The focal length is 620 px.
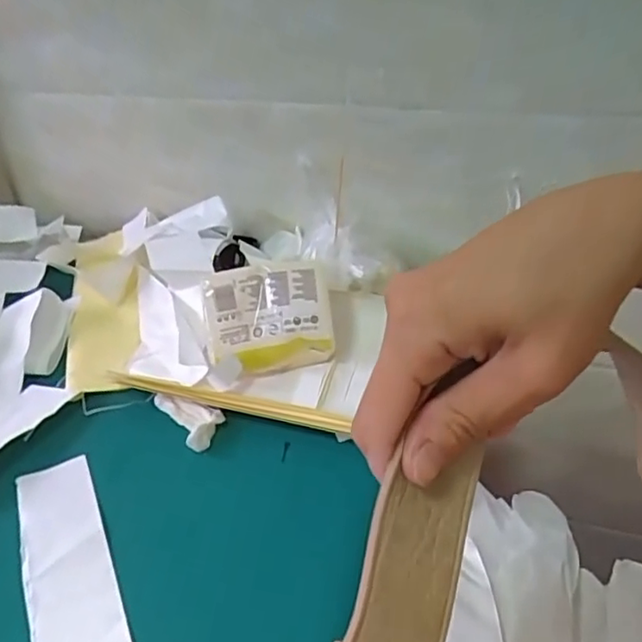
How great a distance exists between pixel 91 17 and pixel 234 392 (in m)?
0.51

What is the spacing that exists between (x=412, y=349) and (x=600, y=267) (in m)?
0.06

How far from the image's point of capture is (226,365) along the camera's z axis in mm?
594

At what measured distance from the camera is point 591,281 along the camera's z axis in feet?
0.63

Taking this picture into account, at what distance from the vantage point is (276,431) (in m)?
0.55

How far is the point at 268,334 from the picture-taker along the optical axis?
59.7cm

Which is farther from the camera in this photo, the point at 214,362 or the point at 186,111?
the point at 186,111

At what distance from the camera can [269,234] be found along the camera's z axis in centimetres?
79.1

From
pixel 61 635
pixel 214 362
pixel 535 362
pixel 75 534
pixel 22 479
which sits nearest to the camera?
pixel 535 362

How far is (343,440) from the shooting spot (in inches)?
21.32

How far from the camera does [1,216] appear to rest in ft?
2.53

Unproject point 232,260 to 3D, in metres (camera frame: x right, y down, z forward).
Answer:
(-0.107, -0.074, 0.749)

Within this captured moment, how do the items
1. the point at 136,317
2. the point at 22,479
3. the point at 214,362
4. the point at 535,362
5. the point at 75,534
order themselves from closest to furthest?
the point at 535,362
the point at 75,534
the point at 22,479
the point at 214,362
the point at 136,317

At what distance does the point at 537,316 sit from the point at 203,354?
0.45 metres

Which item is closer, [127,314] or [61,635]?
[61,635]

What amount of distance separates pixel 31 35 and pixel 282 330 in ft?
1.64

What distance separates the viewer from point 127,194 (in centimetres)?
81.6

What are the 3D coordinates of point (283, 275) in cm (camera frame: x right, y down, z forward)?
(-3.7, -4.4, 60.3)

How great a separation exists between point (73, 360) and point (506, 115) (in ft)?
1.65

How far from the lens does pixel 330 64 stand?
589mm

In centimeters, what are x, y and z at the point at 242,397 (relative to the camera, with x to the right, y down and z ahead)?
(-7.2, 7.1, 57.4)

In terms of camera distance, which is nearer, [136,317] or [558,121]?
[558,121]

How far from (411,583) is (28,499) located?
412mm
